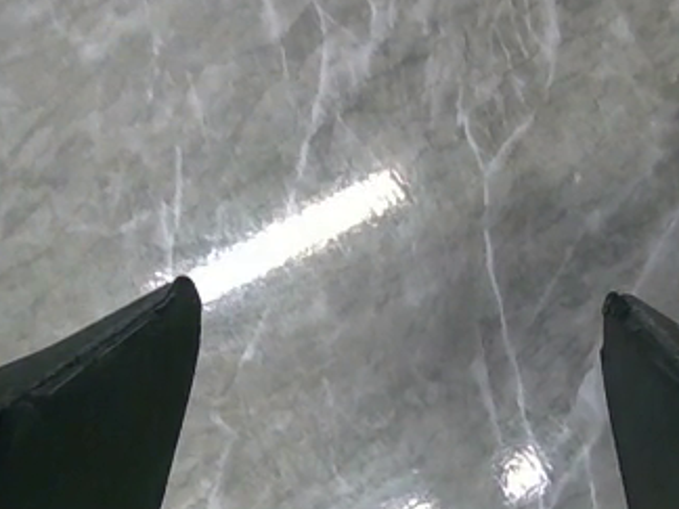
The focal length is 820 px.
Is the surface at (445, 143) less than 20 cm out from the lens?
No.
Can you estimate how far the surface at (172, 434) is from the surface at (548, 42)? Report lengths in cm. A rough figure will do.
23 cm.
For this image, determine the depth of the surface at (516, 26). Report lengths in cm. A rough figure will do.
31 cm.
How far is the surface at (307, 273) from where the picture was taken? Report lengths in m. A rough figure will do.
0.32 m.
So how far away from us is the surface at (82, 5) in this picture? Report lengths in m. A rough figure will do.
0.33 m.
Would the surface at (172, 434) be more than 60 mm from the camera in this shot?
Yes.
